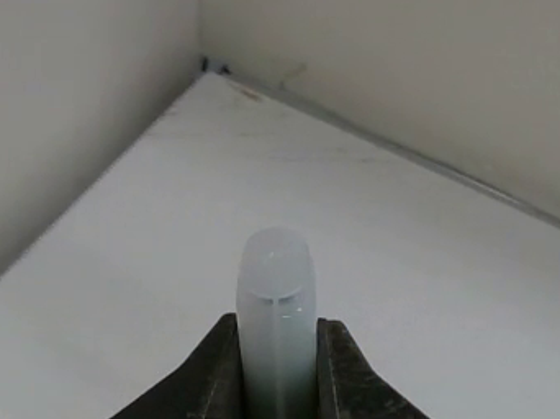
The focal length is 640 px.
Measure the straight-line distance from the spot at pixel (387, 13) to the spot at pixel (344, 146). [centimetres] Digits only.
Answer: 13.5
Camera-to-spot at pixel (133, 174) range, in centimetres? Digits only.
Answer: 59.5
Camera distance of the spot at pixel (344, 146), in centimetres? Digits only.
Answer: 66.7
is the camera less than 20 cm away from the spot at pixel (12, 82)
True or false?
Answer: False.
Are the camera and the spot at pixel (387, 13) more than 30 cm apart? True or false?
Answer: True.
How much distance lies between the spot at pixel (408, 280) and the spot at pixel (410, 283), point to point, in centimetres? Digits only.
Answer: 0.3
I want to know how far the spot at pixel (410, 283) is from the camera. [centimetres] Digits only.
Answer: 56.2
